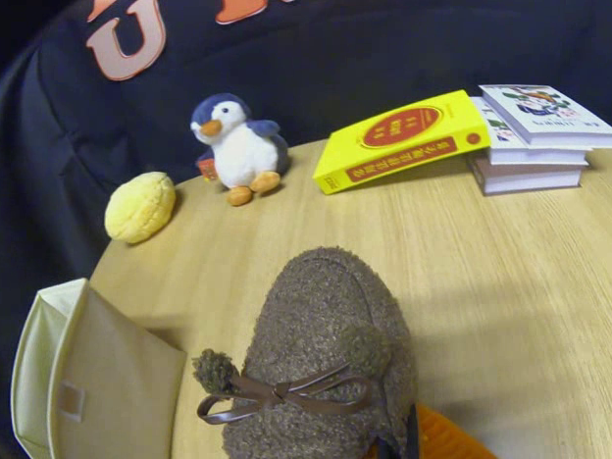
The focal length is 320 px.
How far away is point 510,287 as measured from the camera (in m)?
0.269

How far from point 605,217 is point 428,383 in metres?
0.332

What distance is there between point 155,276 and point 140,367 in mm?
262

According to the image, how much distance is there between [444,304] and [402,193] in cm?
20.8

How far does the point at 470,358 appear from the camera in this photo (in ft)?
0.770

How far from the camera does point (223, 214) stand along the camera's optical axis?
56.9 cm

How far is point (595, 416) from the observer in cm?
13.8

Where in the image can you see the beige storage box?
(98,397)

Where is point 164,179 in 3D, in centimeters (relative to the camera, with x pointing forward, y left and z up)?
(63.9, 30.9, 12.8)

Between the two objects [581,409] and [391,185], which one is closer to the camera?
[581,409]

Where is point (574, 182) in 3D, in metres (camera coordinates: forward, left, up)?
(0.328, -0.355, 0.093)

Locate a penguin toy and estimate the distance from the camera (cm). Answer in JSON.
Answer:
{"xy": [238, 147], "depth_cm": 53.5}

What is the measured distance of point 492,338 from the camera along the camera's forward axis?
0.784ft

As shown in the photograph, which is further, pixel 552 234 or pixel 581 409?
pixel 552 234

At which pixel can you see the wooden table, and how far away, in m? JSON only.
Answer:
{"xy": [574, 304], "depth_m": 0.224}

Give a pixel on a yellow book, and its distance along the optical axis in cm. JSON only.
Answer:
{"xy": [402, 139], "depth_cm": 42.5}

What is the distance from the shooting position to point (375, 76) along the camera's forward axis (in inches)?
23.27

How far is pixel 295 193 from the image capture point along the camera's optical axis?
0.532 metres

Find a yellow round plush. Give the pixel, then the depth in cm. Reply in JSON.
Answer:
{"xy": [140, 206], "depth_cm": 57.8}

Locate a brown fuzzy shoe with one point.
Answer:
(324, 343)

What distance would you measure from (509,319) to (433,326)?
2.95 inches

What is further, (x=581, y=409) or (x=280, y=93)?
(x=280, y=93)

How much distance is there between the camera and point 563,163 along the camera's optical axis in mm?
318
